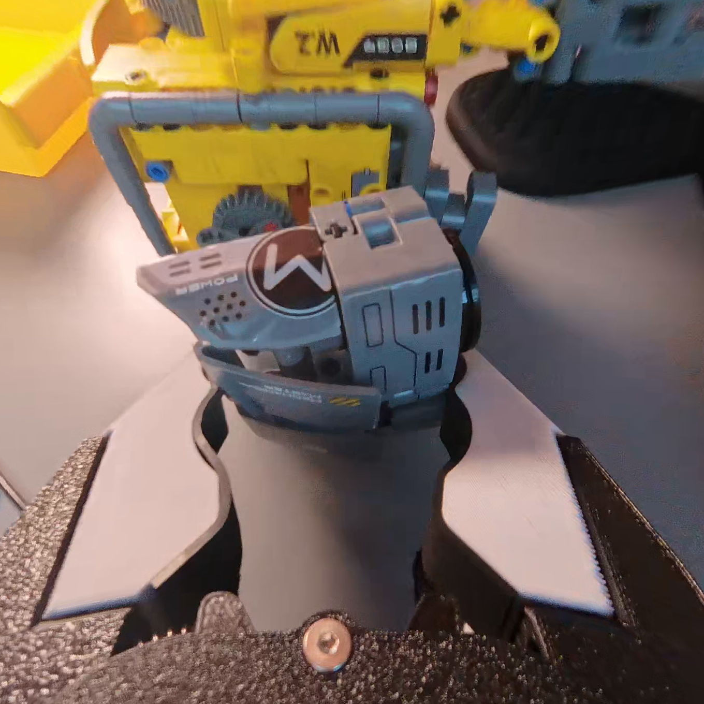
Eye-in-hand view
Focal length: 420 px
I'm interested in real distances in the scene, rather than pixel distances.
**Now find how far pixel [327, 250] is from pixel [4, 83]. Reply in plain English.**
It comes to 0.420 m.

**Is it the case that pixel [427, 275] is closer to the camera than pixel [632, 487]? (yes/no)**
yes

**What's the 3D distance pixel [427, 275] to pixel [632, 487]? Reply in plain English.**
My estimate is 0.154 m.

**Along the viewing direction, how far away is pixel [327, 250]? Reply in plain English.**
About 0.086 m.

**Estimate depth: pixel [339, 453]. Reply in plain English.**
It's about 0.175 m away.

